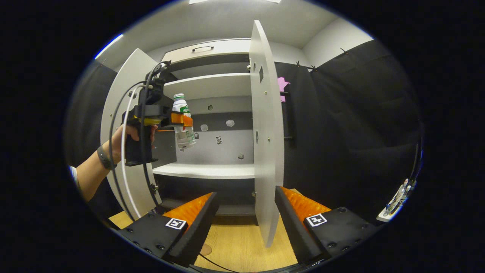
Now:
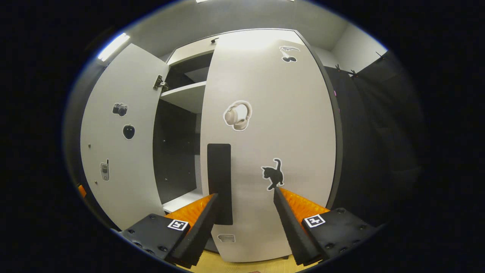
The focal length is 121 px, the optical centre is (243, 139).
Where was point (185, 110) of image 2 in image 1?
[170, 99]
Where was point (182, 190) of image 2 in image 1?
[167, 163]
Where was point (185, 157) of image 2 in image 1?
[169, 136]
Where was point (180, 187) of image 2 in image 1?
[166, 160]
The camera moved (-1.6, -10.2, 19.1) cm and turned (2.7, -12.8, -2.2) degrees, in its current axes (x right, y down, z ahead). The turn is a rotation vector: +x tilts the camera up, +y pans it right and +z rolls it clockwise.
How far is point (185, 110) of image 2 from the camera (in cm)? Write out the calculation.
In image 1: (170, 99)
Lens distortion: too large to triangulate
Estimated depth ≈ 51.3 cm
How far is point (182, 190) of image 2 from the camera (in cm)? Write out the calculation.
In image 1: (167, 163)
Lens distortion: too large to triangulate
Estimated depth ≈ 49.1 cm
